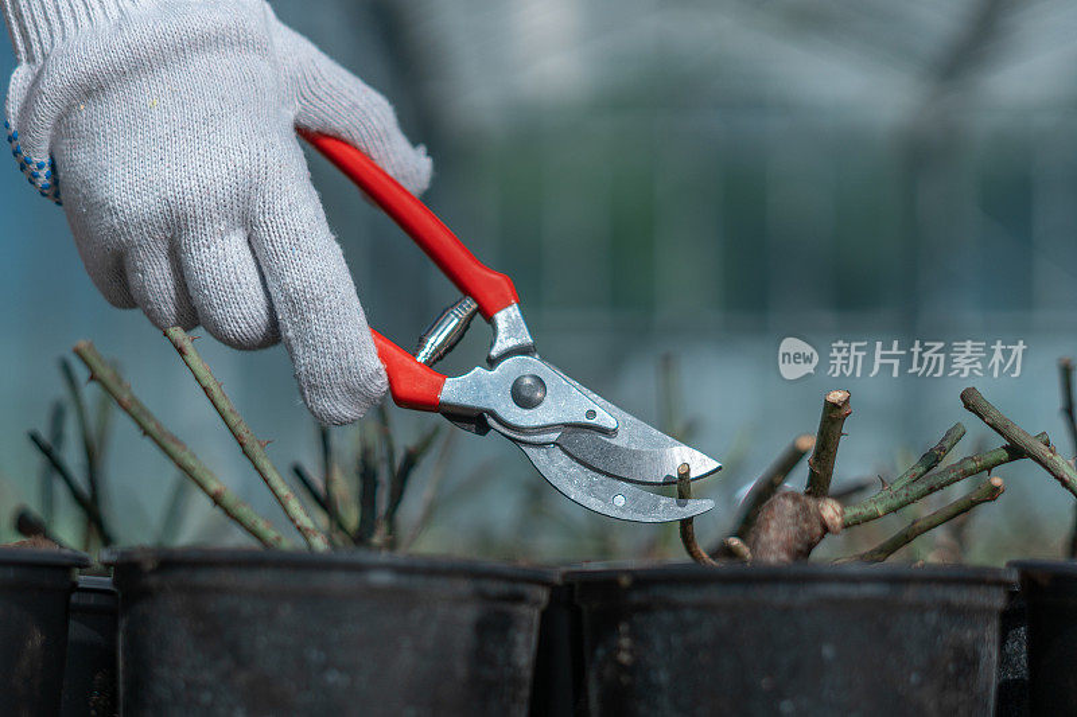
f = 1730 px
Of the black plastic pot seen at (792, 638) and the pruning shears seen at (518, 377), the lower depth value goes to the black plastic pot.
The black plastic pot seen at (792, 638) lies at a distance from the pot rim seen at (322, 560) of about six inches.
